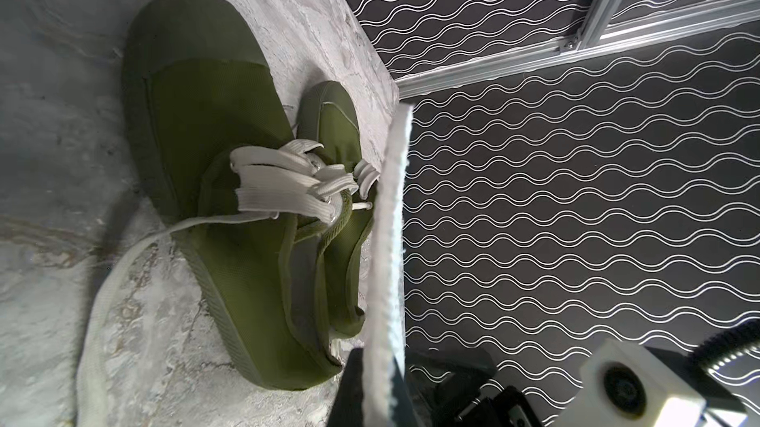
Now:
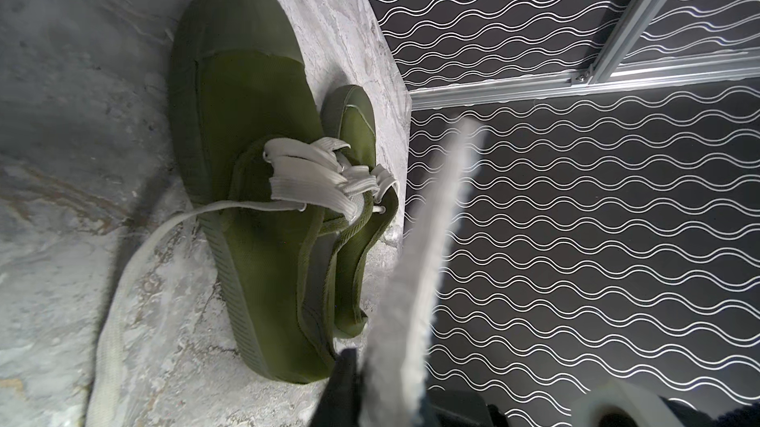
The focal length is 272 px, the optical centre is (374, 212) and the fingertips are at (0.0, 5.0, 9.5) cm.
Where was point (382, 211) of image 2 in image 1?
[369, 207]
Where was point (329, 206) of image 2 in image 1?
[300, 212]
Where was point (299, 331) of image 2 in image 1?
[290, 338]
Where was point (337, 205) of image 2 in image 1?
[309, 209]
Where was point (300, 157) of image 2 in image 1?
[266, 164]
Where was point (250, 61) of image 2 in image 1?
[205, 70]
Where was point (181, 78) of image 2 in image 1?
[132, 97]
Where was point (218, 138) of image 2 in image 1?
[178, 154]
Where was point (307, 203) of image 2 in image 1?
[277, 211]
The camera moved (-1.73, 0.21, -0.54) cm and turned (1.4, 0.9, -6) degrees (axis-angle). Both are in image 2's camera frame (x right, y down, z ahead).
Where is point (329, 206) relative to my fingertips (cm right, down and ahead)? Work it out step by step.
In image 1: (300, 212)
Lens distortion: small
With the camera's turn undone = (300, 212) rotated by (-1.4, -0.9, 6) degrees = (295, 211)
Disparity in x = 295 − 329 = -34 px
Pixels from centre = 295 − 374 = -79 px
Depth = (focal length × move right − pixels from centre × move ahead) ÷ disparity = (272 × (-1.73) − (-79) × (-0.54)) ÷ (-34) = (-470.56 − 42.66) ÷ (-34) = -513.22 ÷ (-34) = 15.1 cm
Right of the camera = (x − centre x) × depth ÷ focal length = (329 − 374) × 15.1 ÷ 272 = -2.5 cm
Down from the camera = (y − centre y) × depth ÷ focal length = (206 − 212) × 15.1 ÷ 272 = -0.3 cm
Offset = (right, down, depth) − fingertips = (-2.5, -0.3, 15.1) − (0.0, 5.0, 9.5) = (-2.5, -5.3, 5.6) cm
Between the fingers? no
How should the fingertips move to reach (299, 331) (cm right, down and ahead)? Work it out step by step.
In image 1: (290, 338)
Lens distortion: small
With the camera's turn undone = (290, 338) rotated by (-1.4, -0.9, 6) degrees = (271, 337)
Disparity in x = 271 − 299 = -28 px
Pixels from centre = 271 − 374 = -103 px
Depth = (focal length × move right − pixels from centre × move ahead) ÷ disparity = (272 × (-1.73) − (-103) × (-0.54)) ÷ (-28) = (-470.56 − 55.62) ÷ (-28) = -526.18 ÷ (-28) = 18.8 cm
Right of the camera ≈ -5.2 cm
Down from the camera ≈ 7.7 cm
Offset = (right, down, depth) − fingertips = (-5.2, 7.7, 18.8) − (0.0, 5.0, 9.5) = (-5.2, 2.7, 9.3) cm
Between the fingers? no
